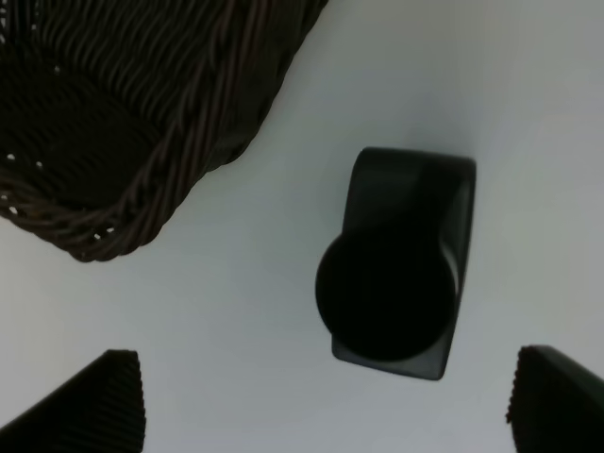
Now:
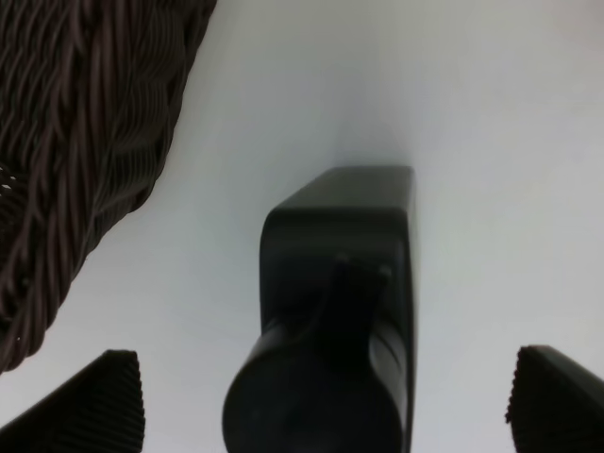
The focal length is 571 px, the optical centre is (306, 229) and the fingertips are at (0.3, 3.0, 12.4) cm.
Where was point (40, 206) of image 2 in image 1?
[183, 119]
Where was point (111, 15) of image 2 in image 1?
out of view
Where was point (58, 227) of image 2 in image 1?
[194, 138]
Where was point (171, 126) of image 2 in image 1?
[272, 98]
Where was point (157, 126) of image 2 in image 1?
[264, 92]
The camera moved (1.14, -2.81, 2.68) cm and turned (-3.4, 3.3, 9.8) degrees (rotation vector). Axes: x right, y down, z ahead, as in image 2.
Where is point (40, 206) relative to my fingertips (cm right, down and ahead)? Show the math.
In image 1: (183, 119)
Lens distortion: small
Corrected for the turn = (183, 119) rotated by (3.4, -3.3, -9.8) degrees = (126, 108)
Parallax in y = 108 - 206 = -98 px
Pixels from centre = 108 - 229 = -121 px
Depth = (focal length * move down - pixels from centre * move ahead) / parallax = (571 * (-2.81) - (-121) * 2.68) / (-98) = (-1604.51 - (-324.28)) / (-98) = -1280.23 / (-98) = 13.1 cm
Right of the camera = (x - centre x) * depth / focal length = (40 - 306) * 13.1 / 571 = -6.1 cm
Down from the camera = (y - centre y) * depth / focal length = (206 - 229) * 13.1 / 571 = -0.5 cm
From the fingertips = (right, down, depth) - fingertips = (-6.1, -0.5, 13.1) - (0.3, 3.0, 12.4) = (-6.4, -3.5, 0.7) cm
Would closing now pinch that exact spot? no
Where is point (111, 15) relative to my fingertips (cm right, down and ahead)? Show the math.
In image 1: out of view, so can't triangulate
Depth ~ 12.0 cm
Right of the camera = (x - centre x) * depth / focal length = (111 - 306) * 12.0 / 571 = -4.1 cm
Down from the camera = (y - centre y) * depth / focal length = (15 - 229) * 12.0 / 571 = -4.5 cm
From the fingertips = (right, down, depth) - fingertips = (-4.1, -4.5, 12.0) - (0.3, 3.0, 12.4) = (-4.4, -7.5, -0.4) cm
Would closing now pinch that exact spot? no
